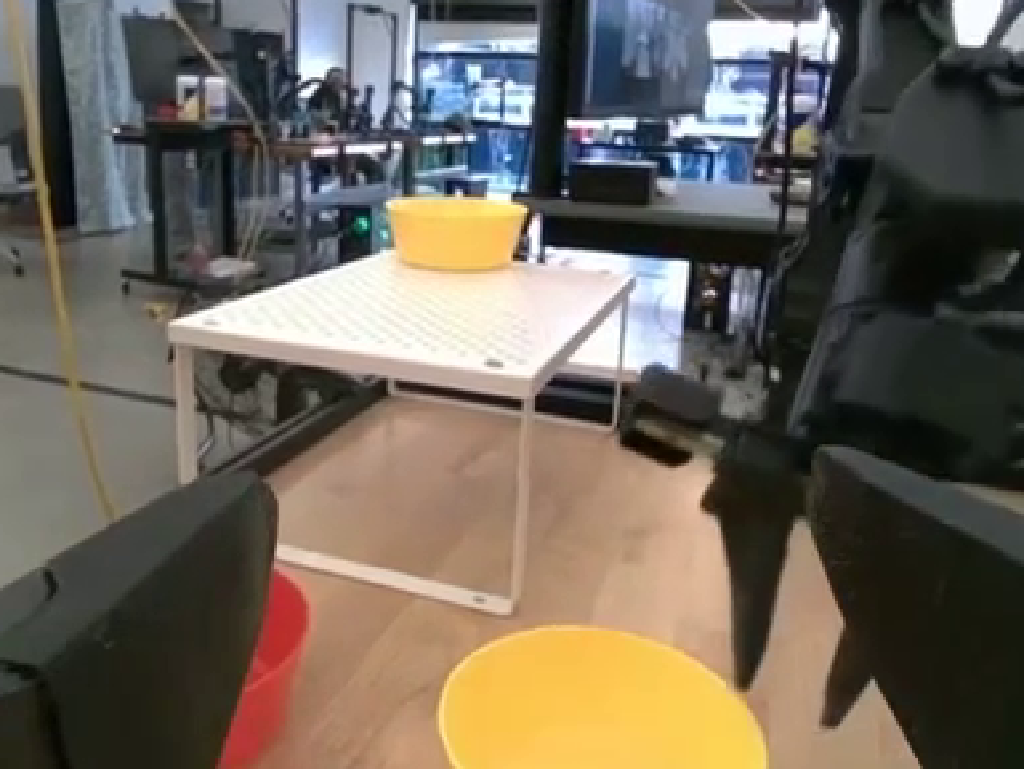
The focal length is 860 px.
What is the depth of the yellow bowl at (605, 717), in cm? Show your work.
Real size ≈ 11.7 cm
Edge pixels: (437, 713), (751, 713)
Apparent size = 751 − 437 = 314 px
Distance = focal length × real size ÷ apparent size = 860 × 11.7 ÷ 314 = 32.0 cm
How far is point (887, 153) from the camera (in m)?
0.298
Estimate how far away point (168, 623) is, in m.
0.077
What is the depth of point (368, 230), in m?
4.292
